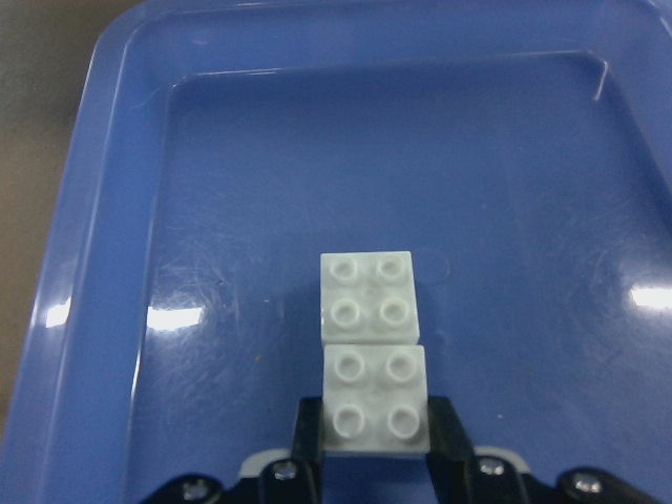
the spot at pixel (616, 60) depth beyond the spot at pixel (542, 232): 0.039m
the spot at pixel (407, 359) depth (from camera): 0.150m
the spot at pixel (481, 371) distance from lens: 0.170m
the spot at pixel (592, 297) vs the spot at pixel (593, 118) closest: the spot at pixel (592, 297)
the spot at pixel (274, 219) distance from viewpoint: 0.202m
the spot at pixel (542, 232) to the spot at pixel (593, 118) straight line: 0.071m
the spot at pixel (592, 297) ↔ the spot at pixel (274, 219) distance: 0.127m
